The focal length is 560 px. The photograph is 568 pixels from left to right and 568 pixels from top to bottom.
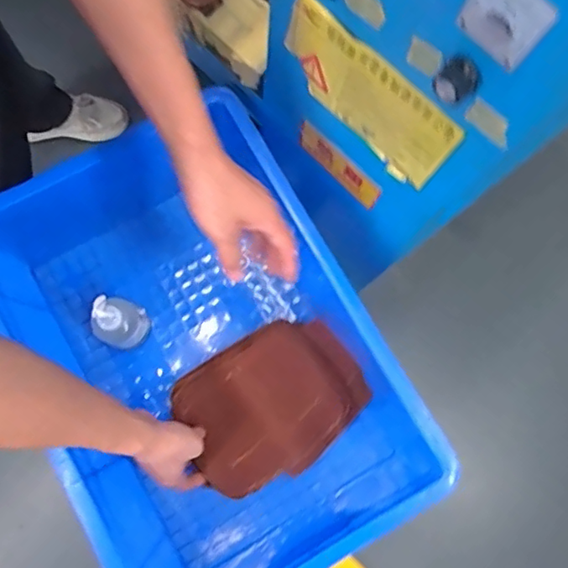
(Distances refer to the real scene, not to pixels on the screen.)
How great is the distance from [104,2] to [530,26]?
0.933 feet

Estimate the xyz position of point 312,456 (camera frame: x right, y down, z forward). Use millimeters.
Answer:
(36, 217, 710)

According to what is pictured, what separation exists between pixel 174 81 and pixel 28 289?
18.32 inches

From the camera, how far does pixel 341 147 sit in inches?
22.59

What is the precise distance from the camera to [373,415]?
2.478 feet

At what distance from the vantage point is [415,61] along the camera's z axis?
38.7 cm

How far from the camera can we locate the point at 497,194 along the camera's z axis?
5.527 ft

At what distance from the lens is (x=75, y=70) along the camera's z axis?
1.167 m

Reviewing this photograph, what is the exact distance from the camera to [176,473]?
2.075ft

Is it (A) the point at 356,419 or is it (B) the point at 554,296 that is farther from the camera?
(B) the point at 554,296

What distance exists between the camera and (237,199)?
0.490m

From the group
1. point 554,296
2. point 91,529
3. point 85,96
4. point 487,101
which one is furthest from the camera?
point 554,296

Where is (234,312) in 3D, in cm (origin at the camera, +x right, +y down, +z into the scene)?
(-6.9, 4.0, 78.5)

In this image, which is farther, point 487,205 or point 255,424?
point 487,205

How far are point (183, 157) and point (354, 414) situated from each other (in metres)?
0.422

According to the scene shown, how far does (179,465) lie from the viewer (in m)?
0.626

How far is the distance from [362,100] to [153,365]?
0.465m

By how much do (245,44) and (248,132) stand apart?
0.093 m

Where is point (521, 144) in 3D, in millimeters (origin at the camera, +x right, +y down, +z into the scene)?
(160, -94, 378)

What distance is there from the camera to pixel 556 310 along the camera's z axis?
1578 mm

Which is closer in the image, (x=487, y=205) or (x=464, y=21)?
(x=464, y=21)

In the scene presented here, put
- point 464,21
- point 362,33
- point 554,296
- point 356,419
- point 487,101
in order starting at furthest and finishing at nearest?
point 554,296 > point 356,419 > point 362,33 > point 487,101 > point 464,21

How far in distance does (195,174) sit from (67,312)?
387mm
